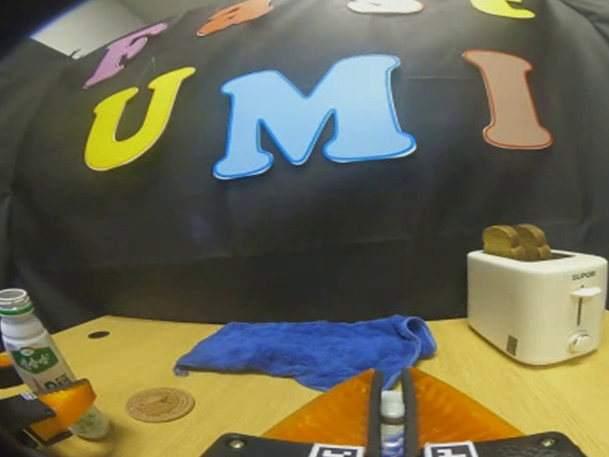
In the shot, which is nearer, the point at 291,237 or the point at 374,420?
the point at 374,420

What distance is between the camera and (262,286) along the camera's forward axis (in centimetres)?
65.3

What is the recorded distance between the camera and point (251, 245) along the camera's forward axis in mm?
647

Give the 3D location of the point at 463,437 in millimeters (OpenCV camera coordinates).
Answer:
(42, 68, 65)

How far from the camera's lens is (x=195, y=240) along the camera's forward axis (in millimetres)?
688

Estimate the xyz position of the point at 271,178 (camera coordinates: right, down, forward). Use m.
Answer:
(-0.067, -0.110, 0.621)

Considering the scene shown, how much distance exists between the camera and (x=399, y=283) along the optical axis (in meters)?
0.575

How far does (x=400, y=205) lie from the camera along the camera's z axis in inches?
21.90

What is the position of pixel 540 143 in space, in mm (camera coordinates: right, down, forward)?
(440, -203, 477)

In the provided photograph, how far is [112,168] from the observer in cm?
75.1

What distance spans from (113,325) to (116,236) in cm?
28.1

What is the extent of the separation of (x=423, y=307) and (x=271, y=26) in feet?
2.737

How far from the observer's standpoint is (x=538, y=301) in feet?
0.892

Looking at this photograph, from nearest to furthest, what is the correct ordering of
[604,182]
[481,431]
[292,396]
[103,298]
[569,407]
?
[481,431] → [569,407] → [292,396] → [604,182] → [103,298]

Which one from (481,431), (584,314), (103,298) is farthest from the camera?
(103,298)

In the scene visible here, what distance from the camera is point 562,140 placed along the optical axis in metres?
0.463

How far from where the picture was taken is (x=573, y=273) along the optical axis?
24.5 cm

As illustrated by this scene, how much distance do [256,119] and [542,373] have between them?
0.699 m

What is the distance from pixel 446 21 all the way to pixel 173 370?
974 mm

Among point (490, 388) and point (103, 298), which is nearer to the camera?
point (490, 388)

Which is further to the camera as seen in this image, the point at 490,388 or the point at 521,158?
the point at 521,158

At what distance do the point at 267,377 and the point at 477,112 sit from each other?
0.639 metres

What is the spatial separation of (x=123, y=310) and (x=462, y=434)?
0.933 meters
